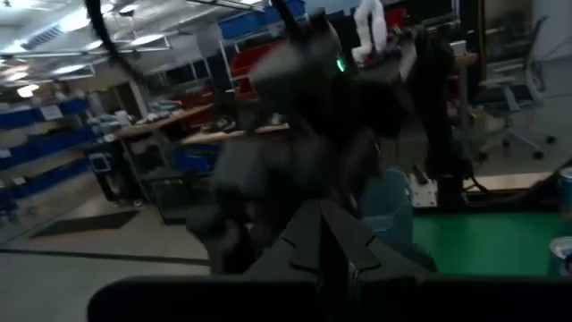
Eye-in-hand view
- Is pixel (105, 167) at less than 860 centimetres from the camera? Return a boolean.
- True
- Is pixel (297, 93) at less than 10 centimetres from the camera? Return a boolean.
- False
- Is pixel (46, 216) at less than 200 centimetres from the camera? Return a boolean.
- False
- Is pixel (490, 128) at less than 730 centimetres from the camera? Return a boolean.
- True
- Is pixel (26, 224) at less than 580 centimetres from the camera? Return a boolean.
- True
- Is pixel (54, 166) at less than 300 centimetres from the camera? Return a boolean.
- False
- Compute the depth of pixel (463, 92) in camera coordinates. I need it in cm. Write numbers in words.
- Two hundred thirty-five centimetres.
